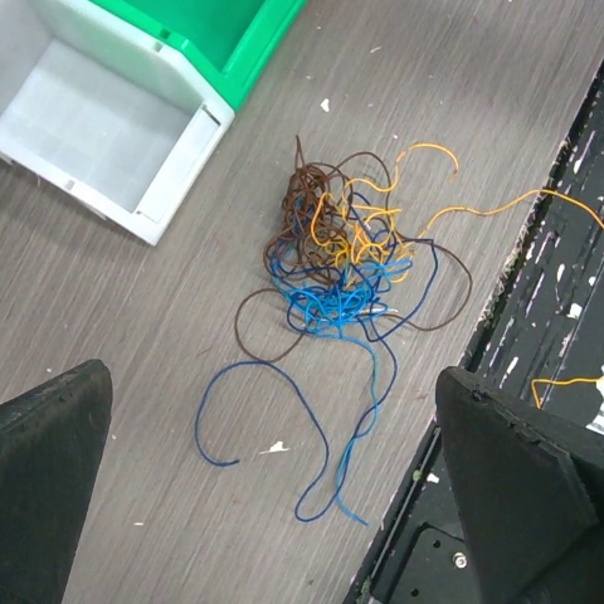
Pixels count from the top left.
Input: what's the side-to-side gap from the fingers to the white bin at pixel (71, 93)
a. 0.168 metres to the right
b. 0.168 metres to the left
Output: b
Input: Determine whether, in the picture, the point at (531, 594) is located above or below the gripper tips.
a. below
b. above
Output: a
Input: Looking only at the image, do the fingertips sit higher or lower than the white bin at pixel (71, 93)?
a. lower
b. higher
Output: a
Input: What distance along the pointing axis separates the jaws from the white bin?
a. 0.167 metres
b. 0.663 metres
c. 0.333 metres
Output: c
